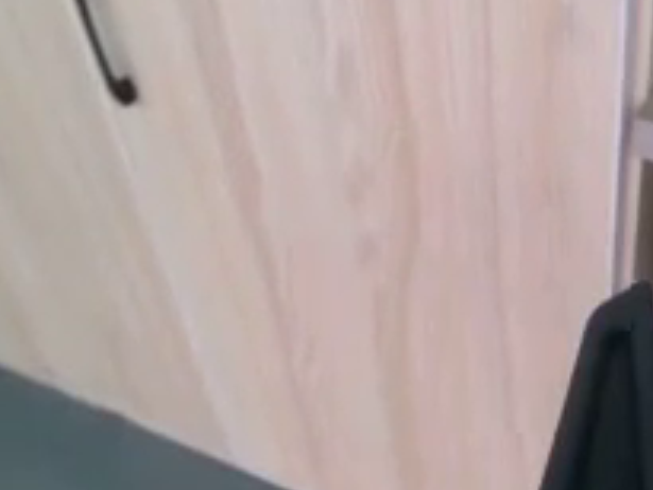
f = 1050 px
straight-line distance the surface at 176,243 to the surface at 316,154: 0.199 metres.
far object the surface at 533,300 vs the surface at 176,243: The surface at 176,243.
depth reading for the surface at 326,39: 0.680 metres.
